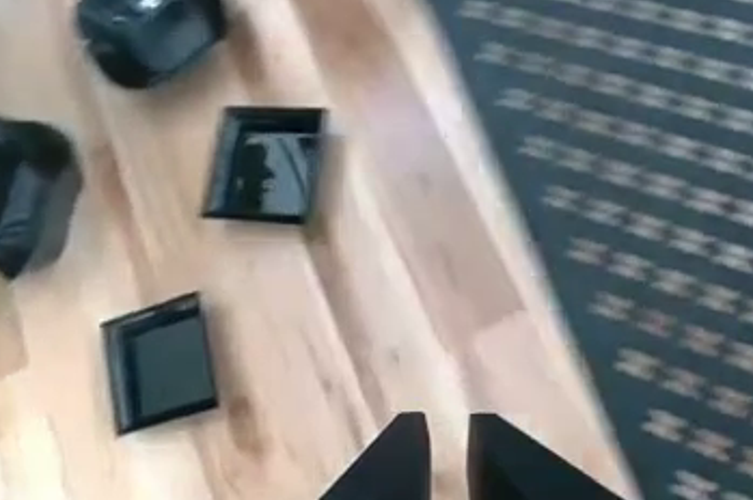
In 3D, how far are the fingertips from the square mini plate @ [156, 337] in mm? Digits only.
293
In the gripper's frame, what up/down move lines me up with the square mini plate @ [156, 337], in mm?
83 down
